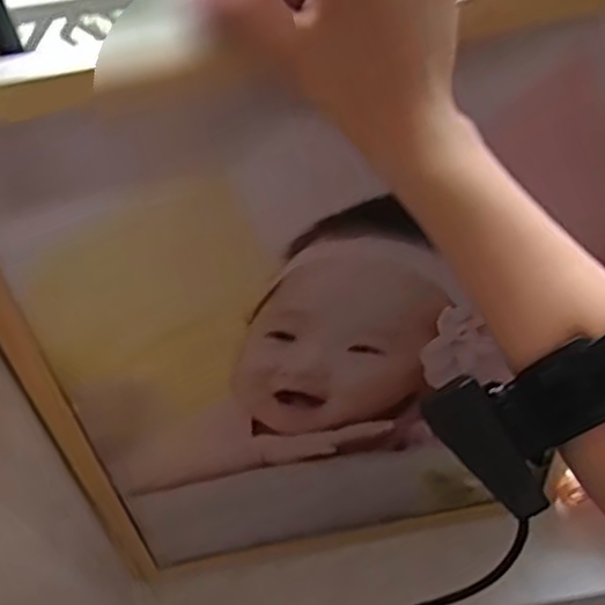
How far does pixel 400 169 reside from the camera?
0.351m

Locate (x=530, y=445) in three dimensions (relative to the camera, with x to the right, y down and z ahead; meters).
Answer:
(0.104, 0.065, 0.338)

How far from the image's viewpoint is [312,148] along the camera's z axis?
42.0 cm

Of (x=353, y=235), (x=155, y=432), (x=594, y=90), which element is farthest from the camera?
(x=155, y=432)

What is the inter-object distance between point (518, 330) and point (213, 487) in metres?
0.455

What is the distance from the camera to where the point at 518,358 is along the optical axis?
1.091 feet

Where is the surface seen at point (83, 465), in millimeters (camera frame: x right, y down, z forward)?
(-173, 129, 583)

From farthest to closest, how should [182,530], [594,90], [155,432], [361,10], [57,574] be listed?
[182,530]
[155,432]
[57,574]
[594,90]
[361,10]

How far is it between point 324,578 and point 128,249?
0.456 metres

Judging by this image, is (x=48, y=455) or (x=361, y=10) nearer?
(x=361, y=10)

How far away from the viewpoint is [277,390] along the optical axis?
0.589 meters

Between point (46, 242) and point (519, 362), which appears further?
point (46, 242)

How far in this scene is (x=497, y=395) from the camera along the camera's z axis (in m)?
0.344

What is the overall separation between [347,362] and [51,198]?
25.9cm

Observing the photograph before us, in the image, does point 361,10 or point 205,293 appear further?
point 205,293

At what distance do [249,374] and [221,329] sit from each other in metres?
0.057

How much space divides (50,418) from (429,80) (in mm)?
354

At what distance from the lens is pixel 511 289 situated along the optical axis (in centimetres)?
33.6

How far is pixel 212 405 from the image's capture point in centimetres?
58.7

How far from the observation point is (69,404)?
536 mm

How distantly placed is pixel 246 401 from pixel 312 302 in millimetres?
111

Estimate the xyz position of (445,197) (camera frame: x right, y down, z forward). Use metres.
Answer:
(0.064, -0.046, 0.346)

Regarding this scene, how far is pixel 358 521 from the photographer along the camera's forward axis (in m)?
0.741
